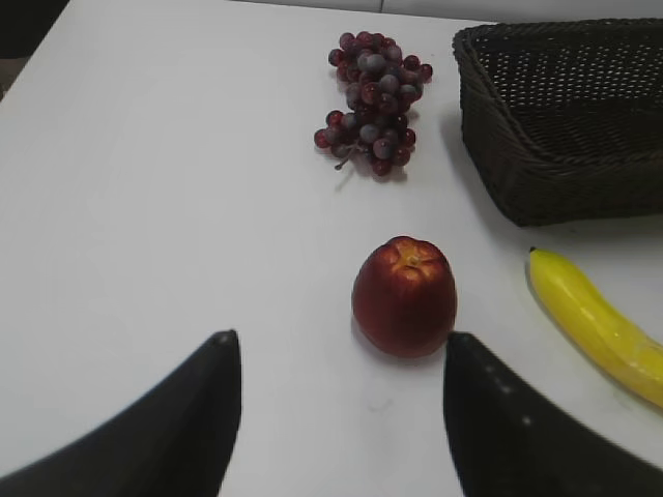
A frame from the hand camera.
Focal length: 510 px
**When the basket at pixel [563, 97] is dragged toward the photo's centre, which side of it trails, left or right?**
Right

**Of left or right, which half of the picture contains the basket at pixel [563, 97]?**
Right

